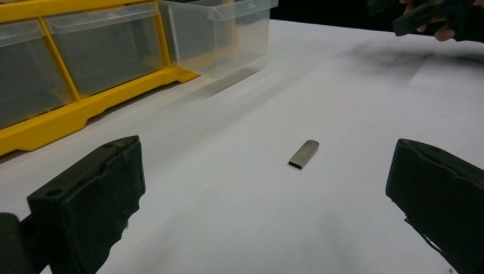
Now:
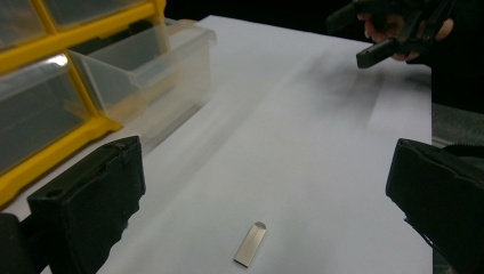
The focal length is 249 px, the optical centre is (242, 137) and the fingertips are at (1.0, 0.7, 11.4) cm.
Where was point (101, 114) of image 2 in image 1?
[173, 64]
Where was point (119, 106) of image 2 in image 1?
[191, 62]
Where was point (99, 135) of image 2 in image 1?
[169, 82]
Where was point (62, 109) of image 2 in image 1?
[141, 62]
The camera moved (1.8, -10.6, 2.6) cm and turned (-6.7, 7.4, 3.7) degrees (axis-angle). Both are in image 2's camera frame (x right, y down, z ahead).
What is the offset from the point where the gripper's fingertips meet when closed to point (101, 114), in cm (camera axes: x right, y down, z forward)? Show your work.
In image 1: (173, 64)
Lens distortion: small
Without the rotation = (173, 64) rotated by (6.7, -7.4, -3.7) degrees = (127, 33)
Shift in y = 33 - 114 = -81 px
Pixels from centre = 33 - 137 = -104 px
Depth = (focal length × move down - pixels from centre × move ahead) / shift = (249 × (-10.6) - (-104) × 2.6) / (-81) = (-2639.4 - (-270.4)) / (-81) = -2369 / (-81) = 29.2 cm
Right of the camera ≈ -16.7 cm
Down from the camera ≈ -2.7 cm
Offset = (right, down, depth) - fingertips = (-16.7, -2.7, 29.2) - (1.0, 0.7, 11.4) = (-17.7, -3.4, 17.8) cm
Between the fingers? no
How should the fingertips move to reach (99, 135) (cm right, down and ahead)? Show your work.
In image 1: (169, 82)
Lens distortion: small
Without the rotation = (169, 82) rotated by (6.7, -7.4, -3.7) degrees = (125, 53)
Shift in y = 53 - 135 = -82 px
Pixels from centre = 53 - 137 = -84 px
Depth = (focal length × move down - pixels from centre × move ahead) / shift = (249 × (-10.6) - (-84) × 2.6) / (-82) = (-2639.4 - (-218.4)) / (-82) = -2421 / (-82) = 29.5 cm
Right of the camera = (x - centre x) × depth / focal length = (99 - 242) × 29.5 / 249 = -16.9 cm
Down from the camera = (y - centre y) × depth / focal length = (135 - 137) × 29.5 / 249 = -0.2 cm
Offset = (right, down, depth) - fingertips = (-16.9, -0.2, 29.5) - (1.0, 0.7, 11.4) = (-17.9, -0.9, 18.1) cm
Between the fingers? no
